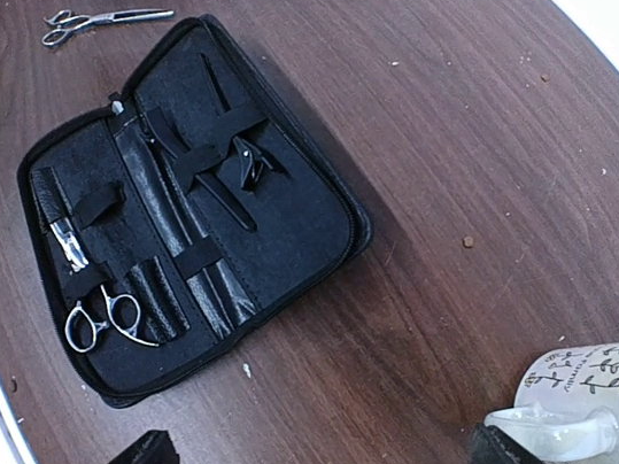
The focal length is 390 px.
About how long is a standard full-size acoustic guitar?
A full-size acoustic guitar is about one metre long.
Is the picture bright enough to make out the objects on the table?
Yes, it's bright enough
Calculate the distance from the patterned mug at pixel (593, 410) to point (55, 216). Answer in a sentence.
The Euclidean distance from the patterned mug at pixel (593, 410) to point (55, 216) measures 361mm.
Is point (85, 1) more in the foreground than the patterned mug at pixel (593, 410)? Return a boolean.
false
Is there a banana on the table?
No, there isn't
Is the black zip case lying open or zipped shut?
Lying open
